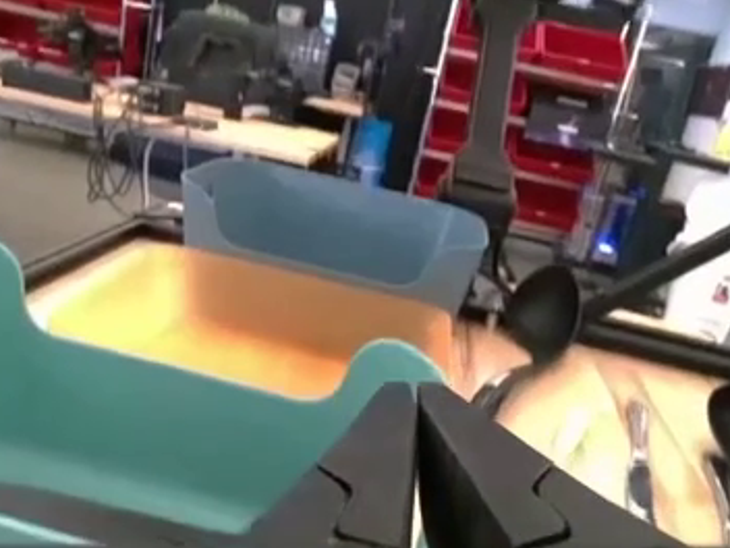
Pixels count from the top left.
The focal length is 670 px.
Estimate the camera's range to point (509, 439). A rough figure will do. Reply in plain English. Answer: Point (509, 439) sits 3 in from the camera.
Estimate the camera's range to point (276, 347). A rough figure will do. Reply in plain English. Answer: Point (276, 347) sits 23 in from the camera.
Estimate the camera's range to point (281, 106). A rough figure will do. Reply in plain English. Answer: Point (281, 106) sits 110 in from the camera.
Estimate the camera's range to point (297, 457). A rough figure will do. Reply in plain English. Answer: Point (297, 457) sits 14 in from the camera.
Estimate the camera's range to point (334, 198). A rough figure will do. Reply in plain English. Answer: Point (334, 198) sits 28 in from the camera.
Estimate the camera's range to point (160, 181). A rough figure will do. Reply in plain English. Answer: Point (160, 181) sits 101 in from the camera.
